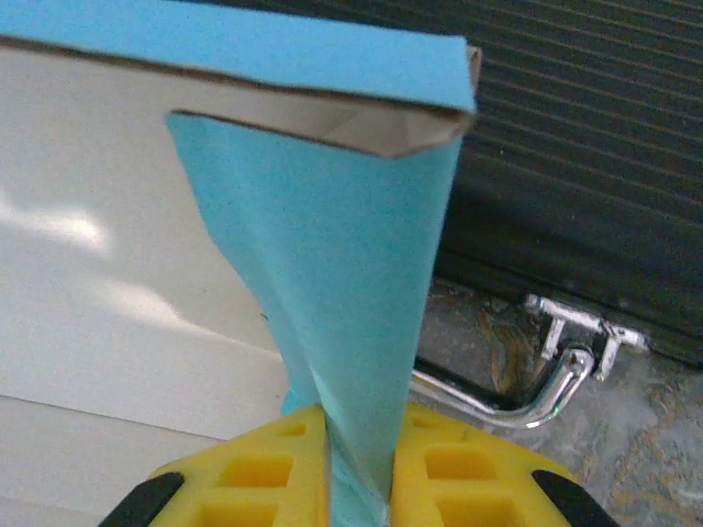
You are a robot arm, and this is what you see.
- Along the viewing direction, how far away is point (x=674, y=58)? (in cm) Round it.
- Approx. 10 cm.
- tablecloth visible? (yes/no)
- No.
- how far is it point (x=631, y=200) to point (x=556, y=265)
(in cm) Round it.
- Approx. 2 cm.
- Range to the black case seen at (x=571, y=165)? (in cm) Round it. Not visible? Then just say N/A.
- Approx. 9 cm.
